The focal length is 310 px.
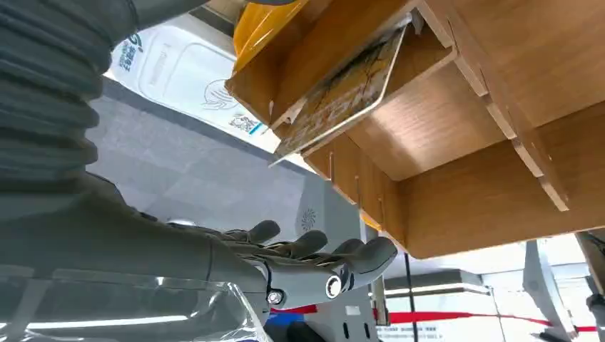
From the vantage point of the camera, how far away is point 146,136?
1.639 m

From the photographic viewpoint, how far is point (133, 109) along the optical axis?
1.425 meters

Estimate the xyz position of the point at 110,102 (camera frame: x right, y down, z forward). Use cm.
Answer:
(-86.9, -31.8, 138.5)

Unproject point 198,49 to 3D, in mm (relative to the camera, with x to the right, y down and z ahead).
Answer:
(-66, -78, 193)

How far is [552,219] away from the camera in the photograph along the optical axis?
0.504 ft

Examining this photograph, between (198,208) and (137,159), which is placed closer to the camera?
(137,159)

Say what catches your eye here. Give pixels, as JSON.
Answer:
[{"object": "card", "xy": [342, 96]}]

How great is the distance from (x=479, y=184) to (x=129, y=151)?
1.943 m

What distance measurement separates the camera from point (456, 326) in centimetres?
438.0

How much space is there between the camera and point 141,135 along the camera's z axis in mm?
1621

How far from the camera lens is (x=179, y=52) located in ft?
0.637

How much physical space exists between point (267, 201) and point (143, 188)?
0.914 m

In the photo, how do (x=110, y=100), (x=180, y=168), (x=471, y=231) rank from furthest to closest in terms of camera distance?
(x=180, y=168)
(x=110, y=100)
(x=471, y=231)

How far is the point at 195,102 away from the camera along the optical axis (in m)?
0.230

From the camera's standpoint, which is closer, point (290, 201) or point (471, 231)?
point (471, 231)

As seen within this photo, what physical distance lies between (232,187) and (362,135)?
2.079 metres

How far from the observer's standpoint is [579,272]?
4203 mm

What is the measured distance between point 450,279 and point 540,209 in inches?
204.14
